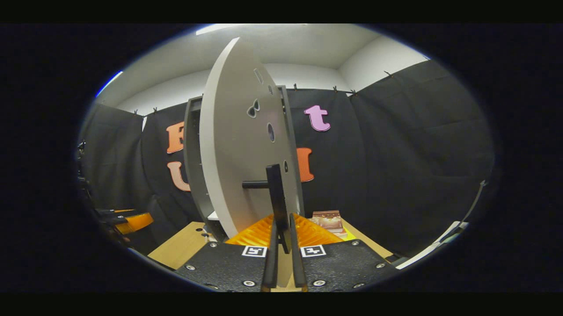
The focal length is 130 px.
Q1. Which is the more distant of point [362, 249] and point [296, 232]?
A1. Point [296, 232].

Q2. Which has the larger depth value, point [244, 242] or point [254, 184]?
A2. Point [254, 184].

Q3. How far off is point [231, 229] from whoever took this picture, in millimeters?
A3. 103 millimeters.

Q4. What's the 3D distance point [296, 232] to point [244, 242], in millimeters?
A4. 46 millimeters.

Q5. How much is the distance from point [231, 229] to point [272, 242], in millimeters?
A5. 43 millimeters.

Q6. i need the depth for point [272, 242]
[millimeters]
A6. 85 millimeters.

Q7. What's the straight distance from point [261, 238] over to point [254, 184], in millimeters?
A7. 60 millimeters.

